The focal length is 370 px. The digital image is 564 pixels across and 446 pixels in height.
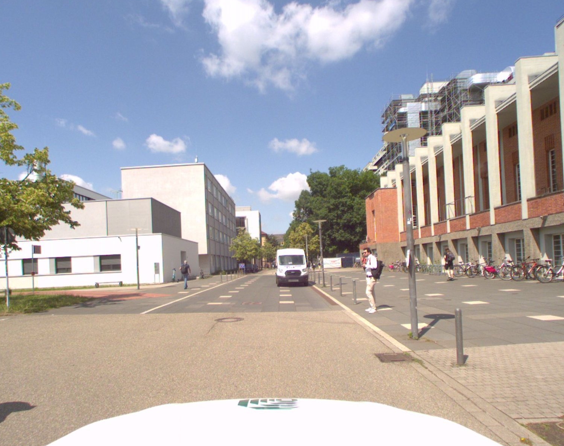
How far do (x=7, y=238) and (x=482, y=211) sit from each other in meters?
25.6

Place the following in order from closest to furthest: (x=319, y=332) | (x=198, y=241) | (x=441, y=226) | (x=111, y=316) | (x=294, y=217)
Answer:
(x=319, y=332), (x=111, y=316), (x=441, y=226), (x=198, y=241), (x=294, y=217)

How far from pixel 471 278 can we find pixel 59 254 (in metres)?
32.9

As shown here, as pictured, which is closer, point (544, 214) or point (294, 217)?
point (544, 214)

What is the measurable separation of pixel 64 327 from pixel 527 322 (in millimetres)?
10659

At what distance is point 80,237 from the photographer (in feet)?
113

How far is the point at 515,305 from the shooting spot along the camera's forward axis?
32.5 ft

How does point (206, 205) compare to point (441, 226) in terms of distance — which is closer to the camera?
point (441, 226)

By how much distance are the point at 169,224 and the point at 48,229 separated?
25.0m

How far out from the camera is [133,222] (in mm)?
34648

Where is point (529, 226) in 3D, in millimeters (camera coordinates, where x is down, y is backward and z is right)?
(282, -20090, 12929)

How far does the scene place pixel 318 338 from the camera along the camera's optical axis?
6938mm

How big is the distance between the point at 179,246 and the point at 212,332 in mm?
31803

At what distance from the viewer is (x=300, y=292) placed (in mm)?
17736

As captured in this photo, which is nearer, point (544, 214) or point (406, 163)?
point (406, 163)

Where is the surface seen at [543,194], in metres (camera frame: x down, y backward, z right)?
(-1.29, -19.03, 12.83)

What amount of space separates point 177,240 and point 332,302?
89.8ft

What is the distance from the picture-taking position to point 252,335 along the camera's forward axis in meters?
7.36

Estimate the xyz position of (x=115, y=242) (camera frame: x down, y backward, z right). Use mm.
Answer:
(1778, -32318, -15177)

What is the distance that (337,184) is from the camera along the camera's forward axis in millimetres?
70764

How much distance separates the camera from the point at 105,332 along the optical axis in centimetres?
795

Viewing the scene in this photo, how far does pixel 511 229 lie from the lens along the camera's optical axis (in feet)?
70.9

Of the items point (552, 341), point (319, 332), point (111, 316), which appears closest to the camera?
point (552, 341)
